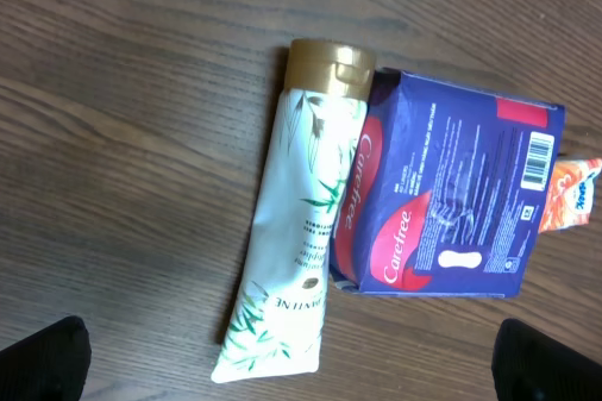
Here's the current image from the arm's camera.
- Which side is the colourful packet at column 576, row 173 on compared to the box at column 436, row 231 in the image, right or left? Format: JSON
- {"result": "right"}
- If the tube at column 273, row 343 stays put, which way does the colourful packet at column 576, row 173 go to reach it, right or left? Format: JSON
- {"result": "left"}
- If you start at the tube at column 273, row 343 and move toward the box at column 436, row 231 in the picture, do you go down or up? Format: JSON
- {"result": "up"}
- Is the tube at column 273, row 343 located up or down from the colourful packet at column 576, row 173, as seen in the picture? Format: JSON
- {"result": "down"}
